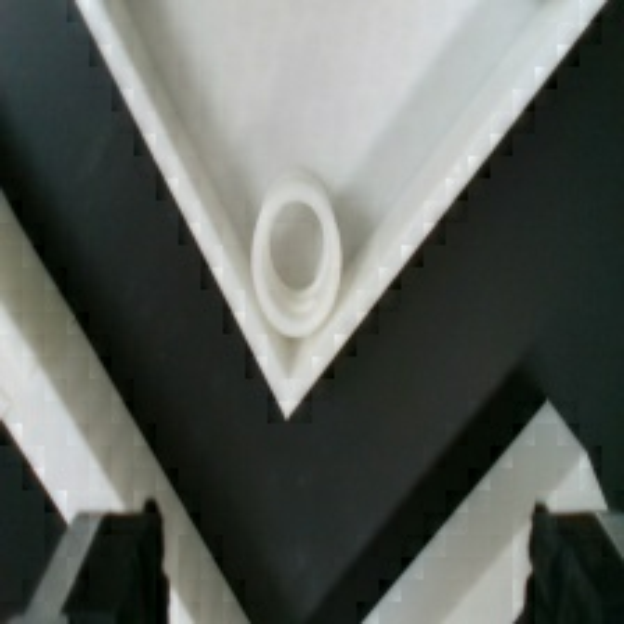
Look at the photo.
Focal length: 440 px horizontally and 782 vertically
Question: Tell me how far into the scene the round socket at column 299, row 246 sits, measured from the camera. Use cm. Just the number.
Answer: 18.5

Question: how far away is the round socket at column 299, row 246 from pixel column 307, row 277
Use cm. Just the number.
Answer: 0.8

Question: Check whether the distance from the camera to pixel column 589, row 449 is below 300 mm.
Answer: Yes

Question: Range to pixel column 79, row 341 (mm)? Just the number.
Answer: 184

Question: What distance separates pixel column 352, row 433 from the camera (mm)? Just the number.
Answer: 200

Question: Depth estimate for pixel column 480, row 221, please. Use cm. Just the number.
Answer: 18.7

